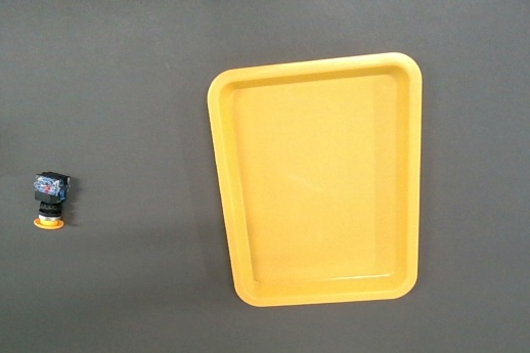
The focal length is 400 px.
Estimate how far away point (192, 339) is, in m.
0.662
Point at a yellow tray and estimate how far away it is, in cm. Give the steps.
Pixel: (317, 138)
Edge pixels: (312, 62), (333, 300)
Size in the image = sqrt((333 - 312)**2 + (300 - 62)**2) = 239 px
Physical size ~ 33.1 cm
Depth = focal length * physical size / size in the image = 400 * 33.1 / 239 = 55.4 cm
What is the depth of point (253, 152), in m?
0.545
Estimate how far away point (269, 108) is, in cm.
52.4
